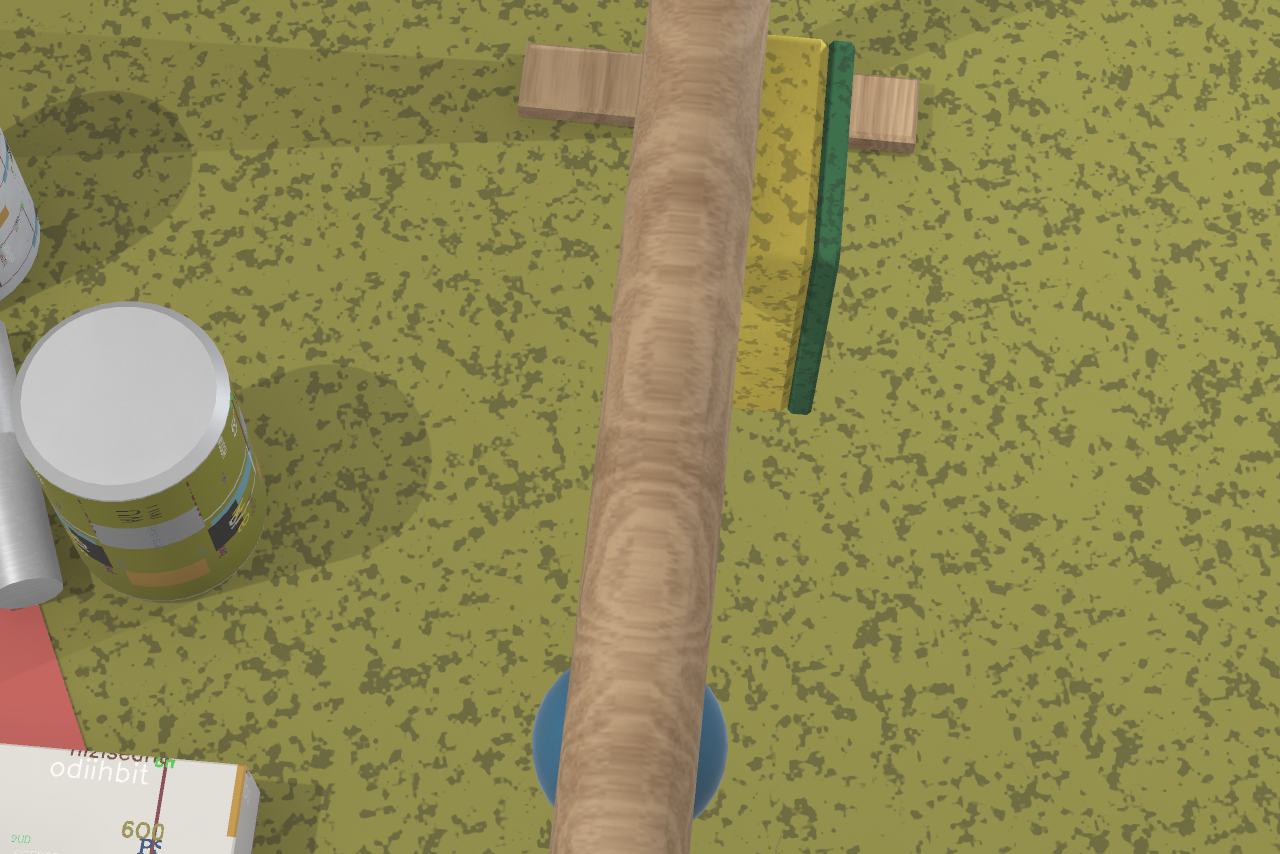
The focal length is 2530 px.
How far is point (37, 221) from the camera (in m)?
0.989
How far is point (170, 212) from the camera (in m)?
1.006
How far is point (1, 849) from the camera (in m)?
0.863
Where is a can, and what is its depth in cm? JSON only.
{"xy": [141, 449], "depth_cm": 84.7}
